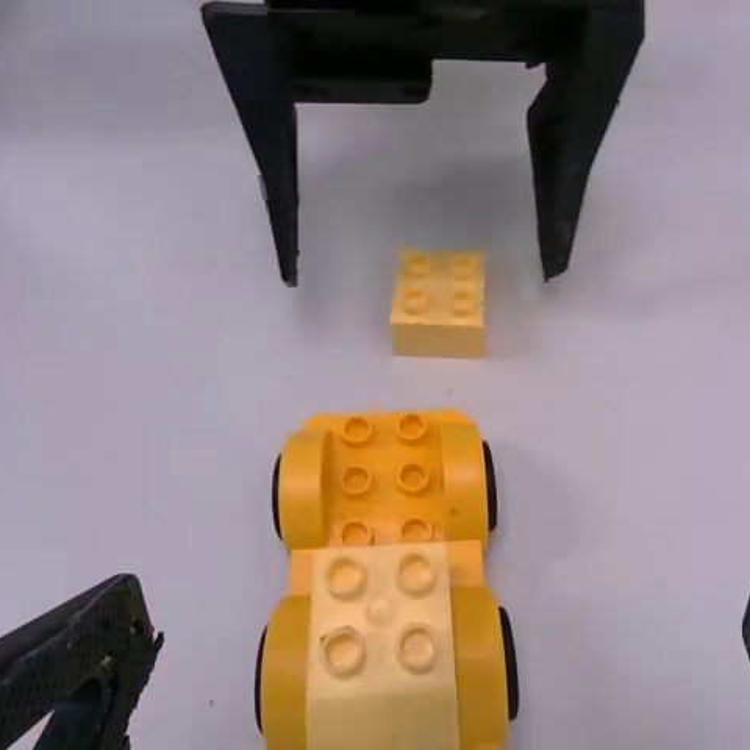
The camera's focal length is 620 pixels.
Query: How far from the camera would you say the pale yellow block at (436,313) is?
(A) 8.2 inches
(B) 5.8 inches
Result: (A) 8.2 inches
Query: Give your best guess for how wide the pale yellow block at (436,313) is.
(A) 1.2 inches
(B) 1.9 inches
(C) 0.8 inches
(D) 0.5 inches
Result: (A) 1.2 inches
